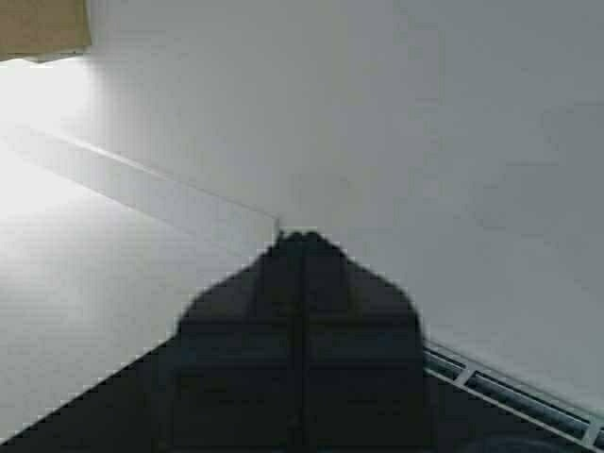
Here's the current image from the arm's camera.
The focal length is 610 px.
* **the spot at pixel (56,47) distance from lens:** 100.8 cm.
* **the spot at pixel (341,189) z distance from camera:** 87.3 cm.
* **depth order the spot at pixel (34,108) vs the spot at pixel (249,224) - farther:** The spot at pixel (34,108).
